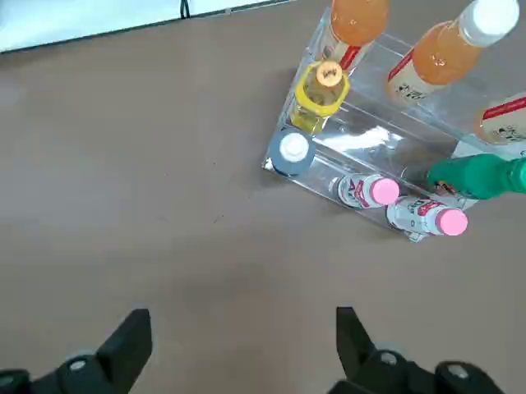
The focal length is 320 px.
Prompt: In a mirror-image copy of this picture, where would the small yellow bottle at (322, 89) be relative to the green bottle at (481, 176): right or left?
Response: right

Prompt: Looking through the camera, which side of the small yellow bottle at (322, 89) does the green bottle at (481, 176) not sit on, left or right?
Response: left

